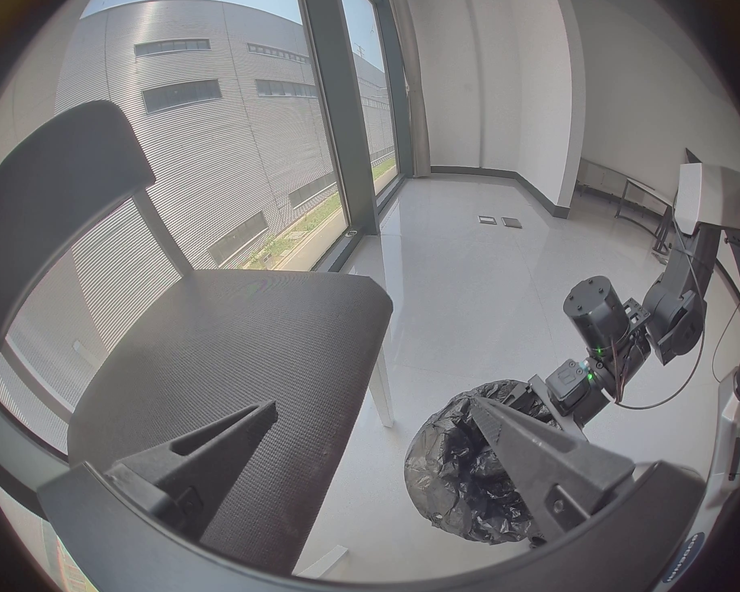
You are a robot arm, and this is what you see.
**How far does the camera sit from the surface at (430,170) (inches)? A rough figure will do.**
93 inches

**Guess how far the surface at (317,214) is from the lens. In inches, please. A rough figure will do.**
37 inches

**The surface at (338,444) — depth (inches)? A rough figure will do.**
4 inches

**What's the camera's distance to the surface at (232,365) (inches)? A rough figure will do.**
5 inches

**Please verify whether the lens is less than 17 inches from the surface at (558,313).**
no

**Estimate the camera's range to the surface at (413,213). In inches, please. A rough figure will do.**
56 inches

